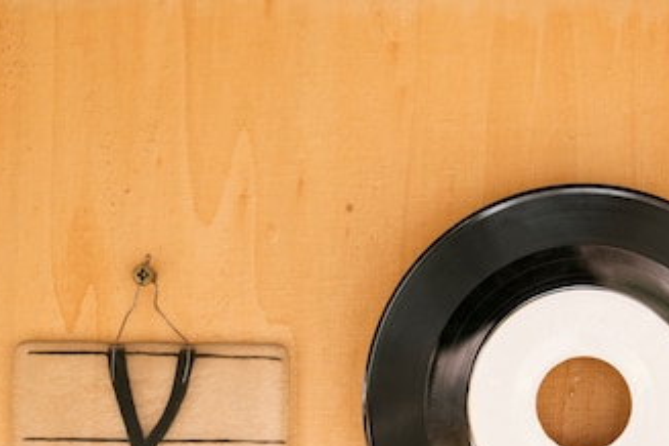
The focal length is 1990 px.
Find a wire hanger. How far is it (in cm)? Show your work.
Location: (140, 285)
Opposite edges: (144, 256), (185, 344)
Span in the image = sqrt((185 - 144)^2 + (344 - 256)^2) = 97 px
Real span ≈ 4.1 cm
Depth = focal length * real span / span in the image = 1990 * 4.1 / 97 = 84.1 cm
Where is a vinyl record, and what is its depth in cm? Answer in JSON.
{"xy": [545, 322], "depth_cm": 80.5}
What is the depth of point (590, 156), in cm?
85.4
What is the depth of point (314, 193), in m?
0.855
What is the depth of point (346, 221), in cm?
85.4
